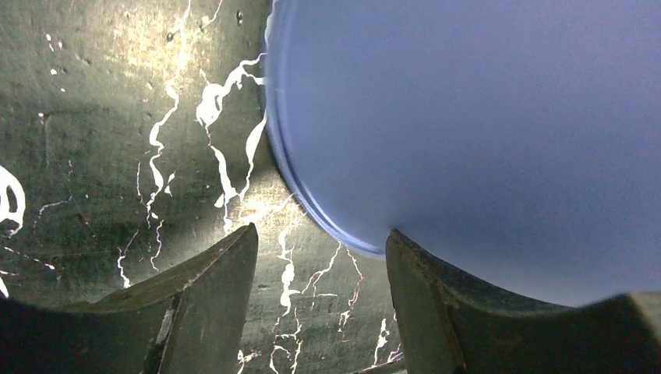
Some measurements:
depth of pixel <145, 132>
about 15.2 centimeters
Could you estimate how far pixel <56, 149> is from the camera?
about 13.6 centimeters
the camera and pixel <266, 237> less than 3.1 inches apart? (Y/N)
N
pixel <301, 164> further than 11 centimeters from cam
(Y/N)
Y
